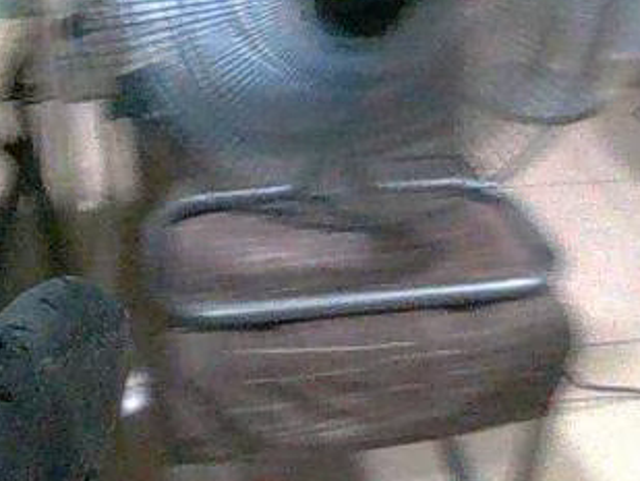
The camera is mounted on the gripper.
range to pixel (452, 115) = 69 cm
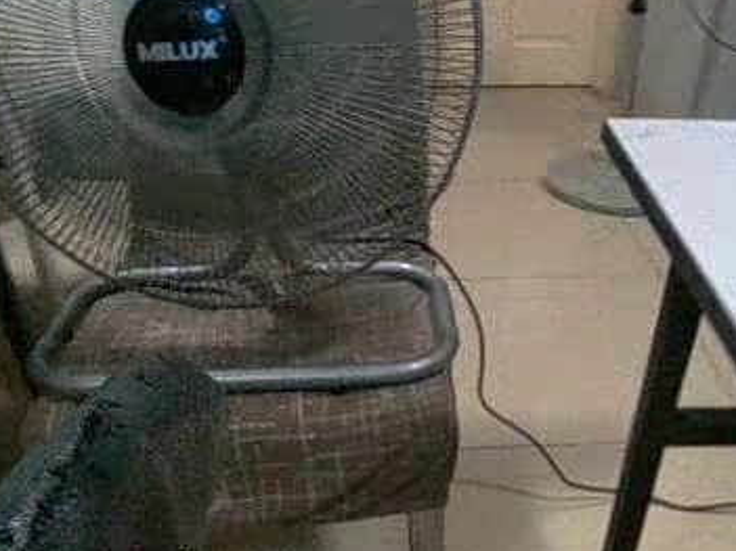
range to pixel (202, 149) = 68 cm
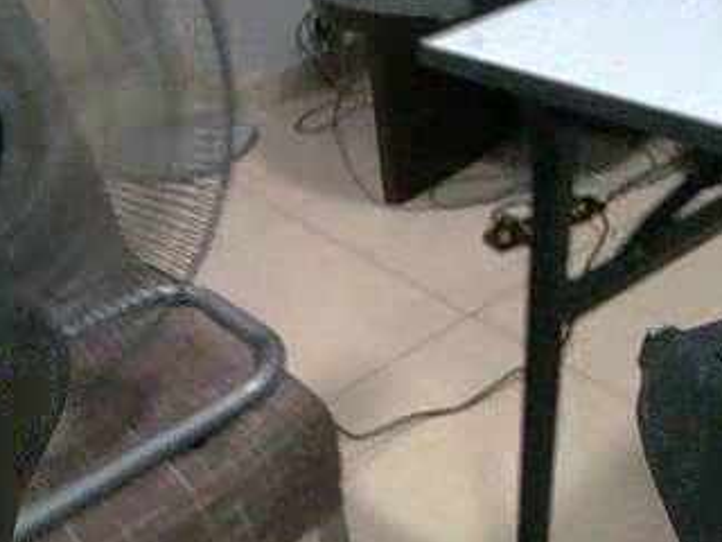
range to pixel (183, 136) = 65 cm
